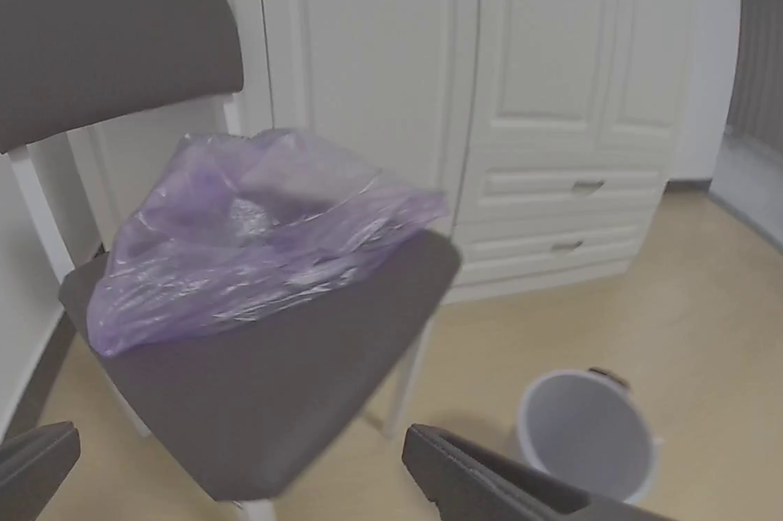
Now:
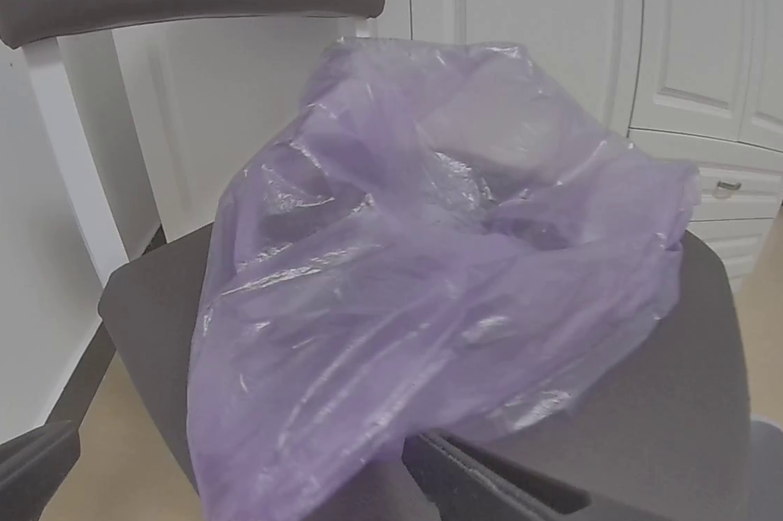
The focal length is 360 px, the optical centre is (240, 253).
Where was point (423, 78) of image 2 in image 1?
[231, 160]
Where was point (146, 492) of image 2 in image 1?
[98, 442]
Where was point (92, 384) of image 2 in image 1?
[54, 366]
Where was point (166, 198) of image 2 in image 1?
[104, 221]
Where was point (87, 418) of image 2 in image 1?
[54, 391]
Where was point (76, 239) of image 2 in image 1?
[36, 251]
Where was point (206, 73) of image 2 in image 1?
[128, 129]
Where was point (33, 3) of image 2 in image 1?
[14, 130]
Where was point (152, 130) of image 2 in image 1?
[91, 170]
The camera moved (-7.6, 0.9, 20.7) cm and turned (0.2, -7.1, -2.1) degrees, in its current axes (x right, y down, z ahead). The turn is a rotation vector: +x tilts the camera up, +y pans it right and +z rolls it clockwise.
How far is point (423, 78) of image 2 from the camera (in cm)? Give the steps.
Match in image 1: (231, 160)
Lens distortion: too large to triangulate
Depth ≈ 20.9 cm
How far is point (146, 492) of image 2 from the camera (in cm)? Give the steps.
Match in image 1: (98, 442)
Lens distortion: too large to triangulate
Depth ≈ 51.4 cm
